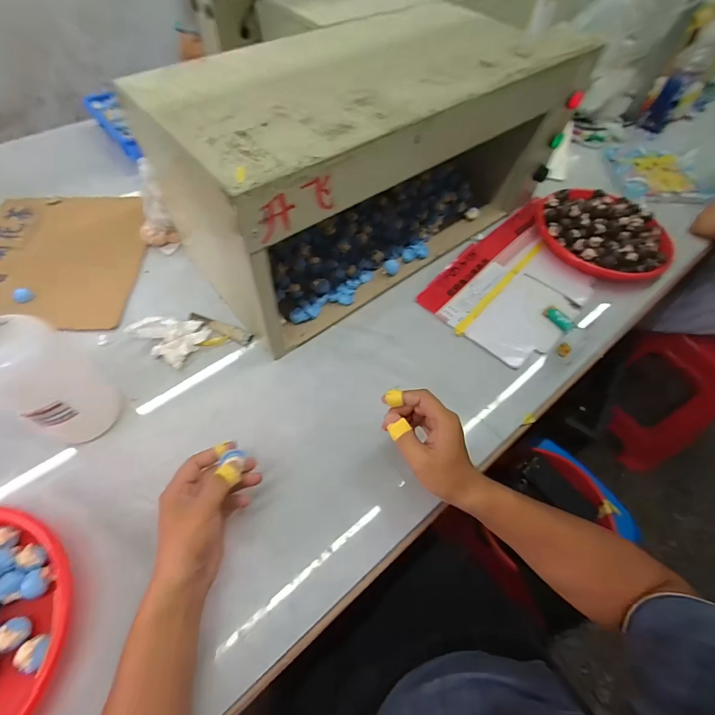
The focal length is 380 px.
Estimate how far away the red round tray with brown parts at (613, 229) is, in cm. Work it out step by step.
Endpoints: (535, 212), (672, 260)
Physical size ≈ 28.1 cm
Size in pixels = sqrt((672 - 535)^2 + (260 - 212)^2) = 145 px
Distance = focal length * physical size / size in pixels = 380 * 28.1 / 145 = 73.6 cm
